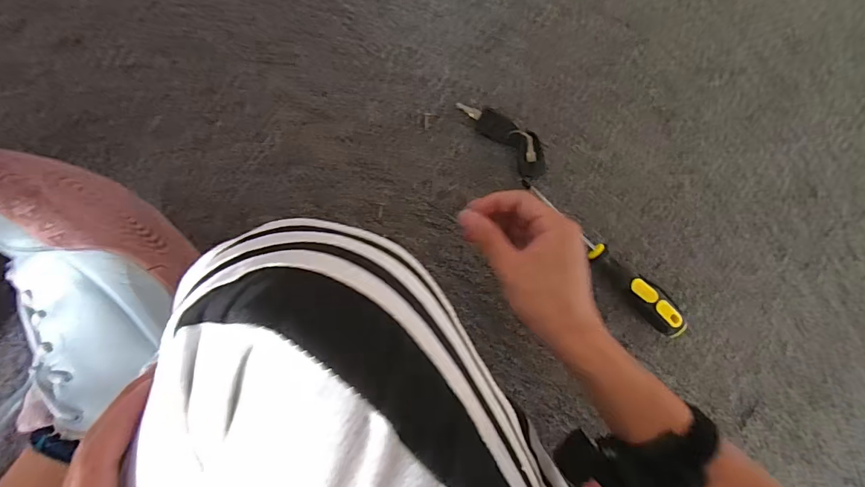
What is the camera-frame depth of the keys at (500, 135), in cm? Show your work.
Opposite edges: (462, 103), (536, 179)
Actual span parallel to the image plane ≈ 10.0 cm
Span in pixels = √((536 - 462)² + (179 - 103)²) = 106 px
Focal length ≈ 430 px
Distance = focal length × actual span / span in pixels = 430 × 10.0 / 106 = 40.6 cm
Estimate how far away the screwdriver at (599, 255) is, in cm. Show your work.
Opposite edges: (524, 179), (680, 334)
Actual span parallel to the image plane ≈ 20.5 cm
Span in pixels = √((680 - 524)² + (334 - 179)²) = 220 px
Distance = focal length × actual span / span in pixels = 430 × 20.5 / 220 = 40.1 cm
